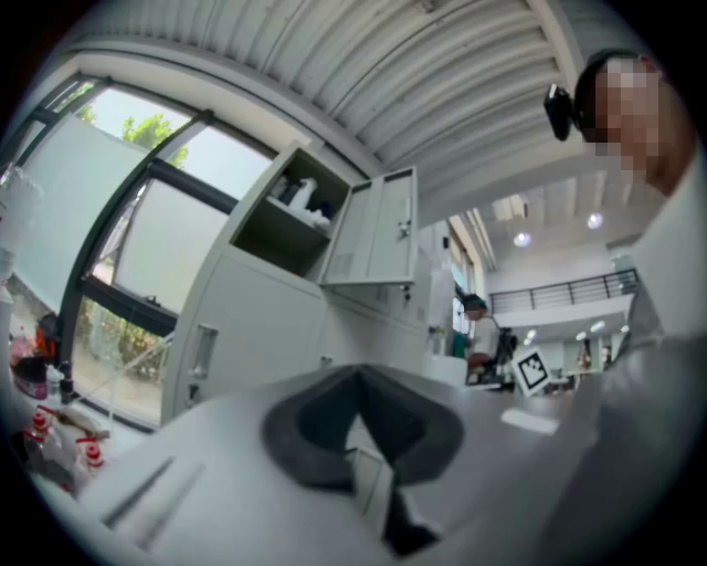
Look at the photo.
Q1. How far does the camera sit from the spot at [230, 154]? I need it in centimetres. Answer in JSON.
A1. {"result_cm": 92}

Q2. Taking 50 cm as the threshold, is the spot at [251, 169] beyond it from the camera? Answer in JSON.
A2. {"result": true}

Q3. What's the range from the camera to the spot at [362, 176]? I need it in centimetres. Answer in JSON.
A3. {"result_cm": 141}

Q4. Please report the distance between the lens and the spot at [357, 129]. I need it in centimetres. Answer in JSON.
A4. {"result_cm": 116}

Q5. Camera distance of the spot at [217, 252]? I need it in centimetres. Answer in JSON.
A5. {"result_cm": 30}

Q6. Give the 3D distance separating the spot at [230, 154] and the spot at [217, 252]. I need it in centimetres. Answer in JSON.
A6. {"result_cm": 132}

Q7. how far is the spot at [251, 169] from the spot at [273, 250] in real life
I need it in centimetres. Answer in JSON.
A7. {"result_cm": 94}

